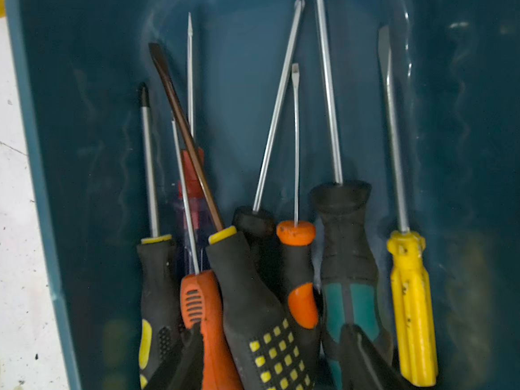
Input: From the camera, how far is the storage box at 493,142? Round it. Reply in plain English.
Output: The storage box at 493,142 sits about 10 centimeters away.
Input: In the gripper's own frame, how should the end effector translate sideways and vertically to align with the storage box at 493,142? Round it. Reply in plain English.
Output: The gripper should go 8 centimeters right and 5 centimeters up.
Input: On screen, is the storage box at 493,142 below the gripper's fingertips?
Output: No.
